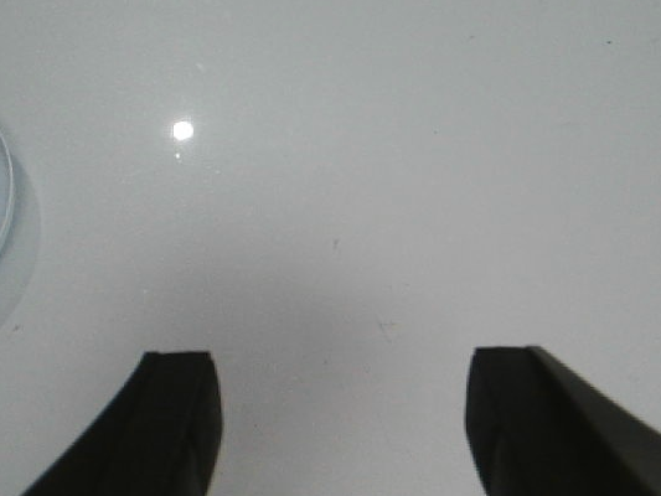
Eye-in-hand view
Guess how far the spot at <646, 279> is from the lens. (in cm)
38.2 centimeters

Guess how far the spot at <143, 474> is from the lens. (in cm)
7.9 centimeters

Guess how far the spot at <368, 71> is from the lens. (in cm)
43.4 centimeters

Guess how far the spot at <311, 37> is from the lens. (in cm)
44.4 centimeters

